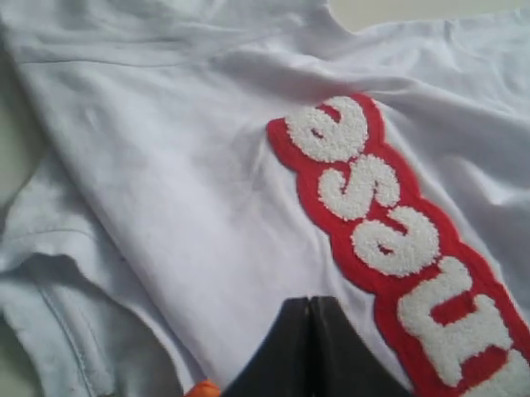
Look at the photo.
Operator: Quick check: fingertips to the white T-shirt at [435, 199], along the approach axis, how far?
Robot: 144mm
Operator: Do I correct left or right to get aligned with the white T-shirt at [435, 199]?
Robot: right
